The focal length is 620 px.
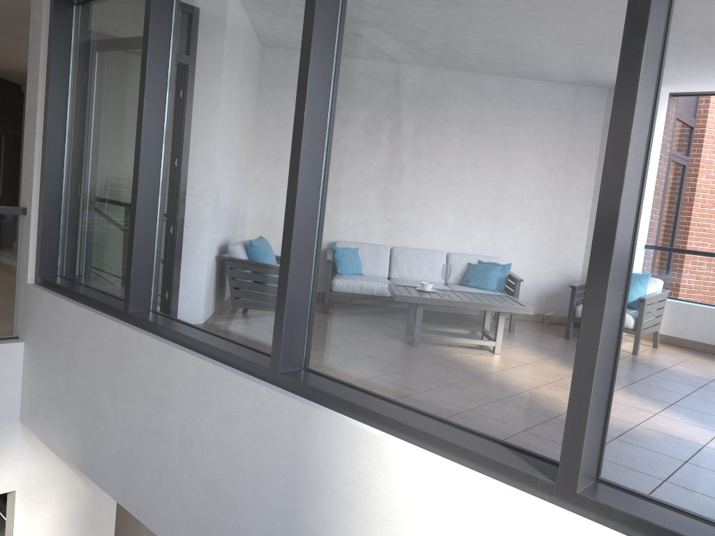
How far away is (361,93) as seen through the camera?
2355 millimetres

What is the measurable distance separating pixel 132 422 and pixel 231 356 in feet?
2.92

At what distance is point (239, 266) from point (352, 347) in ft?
2.56

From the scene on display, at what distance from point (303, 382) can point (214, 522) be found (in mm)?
856

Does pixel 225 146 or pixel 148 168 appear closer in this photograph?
pixel 225 146

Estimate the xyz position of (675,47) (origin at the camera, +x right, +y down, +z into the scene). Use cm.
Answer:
(83, -58, 162)

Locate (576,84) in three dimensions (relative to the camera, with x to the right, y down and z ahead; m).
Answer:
(0.64, -0.53, 1.80)

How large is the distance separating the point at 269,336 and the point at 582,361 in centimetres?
145

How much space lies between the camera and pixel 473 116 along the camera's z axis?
2027mm

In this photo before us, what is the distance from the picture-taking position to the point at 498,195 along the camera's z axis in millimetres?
1968

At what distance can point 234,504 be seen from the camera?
262cm

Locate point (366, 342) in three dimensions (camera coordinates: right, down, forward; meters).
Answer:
(0.04, 0.28, 2.34)

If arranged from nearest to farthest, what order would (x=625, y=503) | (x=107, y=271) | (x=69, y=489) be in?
(x=625, y=503)
(x=107, y=271)
(x=69, y=489)

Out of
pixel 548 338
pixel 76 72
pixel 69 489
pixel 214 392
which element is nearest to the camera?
pixel 548 338

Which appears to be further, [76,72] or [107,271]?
[76,72]

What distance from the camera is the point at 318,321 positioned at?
251 centimetres

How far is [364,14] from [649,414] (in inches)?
66.7

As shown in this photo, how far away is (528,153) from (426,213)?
1.38 ft

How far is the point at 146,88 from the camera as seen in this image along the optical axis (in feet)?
10.5

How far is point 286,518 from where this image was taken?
2393mm

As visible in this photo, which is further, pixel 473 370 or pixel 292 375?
pixel 292 375

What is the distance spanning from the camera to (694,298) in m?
1.59

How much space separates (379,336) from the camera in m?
2.30
